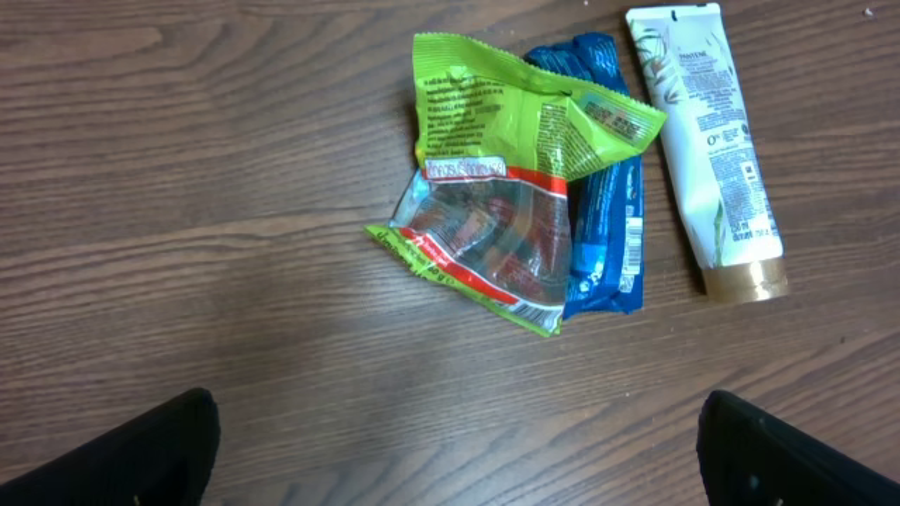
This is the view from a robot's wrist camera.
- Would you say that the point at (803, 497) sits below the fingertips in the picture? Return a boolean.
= True
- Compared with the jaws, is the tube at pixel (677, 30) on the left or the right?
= right
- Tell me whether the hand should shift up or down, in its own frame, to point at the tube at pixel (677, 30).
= up
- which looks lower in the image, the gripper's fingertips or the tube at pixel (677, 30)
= The gripper's fingertips
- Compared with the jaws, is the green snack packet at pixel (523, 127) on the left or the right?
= right
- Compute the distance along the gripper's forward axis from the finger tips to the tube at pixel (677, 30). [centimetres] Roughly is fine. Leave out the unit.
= 28
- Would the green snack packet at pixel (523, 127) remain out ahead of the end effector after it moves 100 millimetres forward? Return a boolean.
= True
